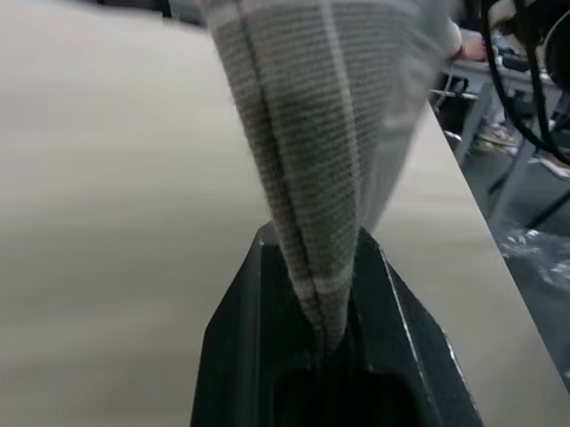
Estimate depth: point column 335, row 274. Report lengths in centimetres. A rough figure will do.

About 6 centimetres

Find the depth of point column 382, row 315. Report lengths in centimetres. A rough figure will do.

About 6 centimetres

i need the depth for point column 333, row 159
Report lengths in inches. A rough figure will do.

About 2 inches

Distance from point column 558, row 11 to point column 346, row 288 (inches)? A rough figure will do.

About 11 inches

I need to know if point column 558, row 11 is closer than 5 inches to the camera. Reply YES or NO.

NO

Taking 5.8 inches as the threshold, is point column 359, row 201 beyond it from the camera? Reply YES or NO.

NO

